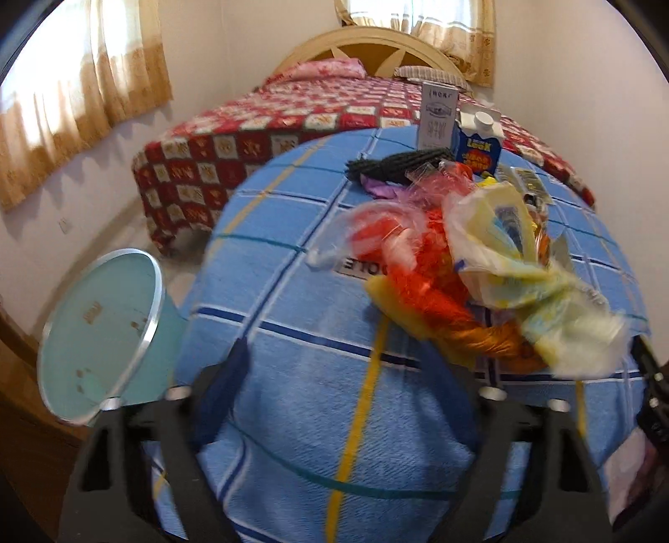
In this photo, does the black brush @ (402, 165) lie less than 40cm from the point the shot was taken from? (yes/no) yes
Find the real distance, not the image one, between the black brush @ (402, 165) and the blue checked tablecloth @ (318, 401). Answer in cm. ~23.2cm
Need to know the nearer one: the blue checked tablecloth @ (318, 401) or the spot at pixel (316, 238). the blue checked tablecloth @ (318, 401)
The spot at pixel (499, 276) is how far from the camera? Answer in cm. ~10.0cm
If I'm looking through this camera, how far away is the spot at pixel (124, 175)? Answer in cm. ~129.2cm
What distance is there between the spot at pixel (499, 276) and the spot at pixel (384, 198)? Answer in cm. ~14.4cm
